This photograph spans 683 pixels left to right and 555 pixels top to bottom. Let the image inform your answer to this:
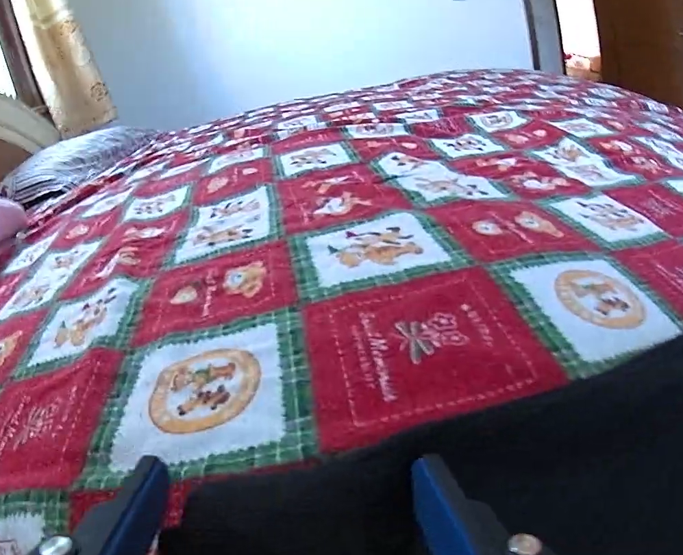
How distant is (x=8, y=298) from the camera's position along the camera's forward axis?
32.3 centimetres

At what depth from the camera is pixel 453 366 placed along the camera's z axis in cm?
15.6

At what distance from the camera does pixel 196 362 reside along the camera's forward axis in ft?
0.600

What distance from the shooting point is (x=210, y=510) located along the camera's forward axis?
0.097 meters

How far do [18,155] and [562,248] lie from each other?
147.7cm

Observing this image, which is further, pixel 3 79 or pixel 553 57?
pixel 553 57

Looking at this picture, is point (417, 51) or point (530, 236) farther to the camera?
point (417, 51)

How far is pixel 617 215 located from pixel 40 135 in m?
1.636

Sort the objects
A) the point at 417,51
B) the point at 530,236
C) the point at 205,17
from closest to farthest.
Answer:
the point at 530,236 → the point at 205,17 → the point at 417,51

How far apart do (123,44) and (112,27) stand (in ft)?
0.444

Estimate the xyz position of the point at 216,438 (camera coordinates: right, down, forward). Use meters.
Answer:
(-0.046, 0.059, 0.142)

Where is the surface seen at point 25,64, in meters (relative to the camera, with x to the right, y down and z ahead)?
(-1.220, -0.970, 1.202)

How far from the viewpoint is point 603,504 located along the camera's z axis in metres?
0.086

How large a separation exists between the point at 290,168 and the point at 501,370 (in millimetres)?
366

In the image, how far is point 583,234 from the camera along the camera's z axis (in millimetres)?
252

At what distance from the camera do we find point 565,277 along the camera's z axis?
0.200 metres

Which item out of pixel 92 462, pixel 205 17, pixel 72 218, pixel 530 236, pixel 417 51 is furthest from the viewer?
pixel 417 51

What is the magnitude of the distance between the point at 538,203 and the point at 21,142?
4.848 ft

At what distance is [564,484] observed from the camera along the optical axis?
0.093 metres

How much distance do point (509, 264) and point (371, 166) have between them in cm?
23.5

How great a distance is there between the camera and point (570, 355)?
0.498 ft

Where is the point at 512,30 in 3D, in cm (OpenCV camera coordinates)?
(106.8, -153.7, 208.4)

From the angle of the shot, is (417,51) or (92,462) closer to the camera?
(92,462)
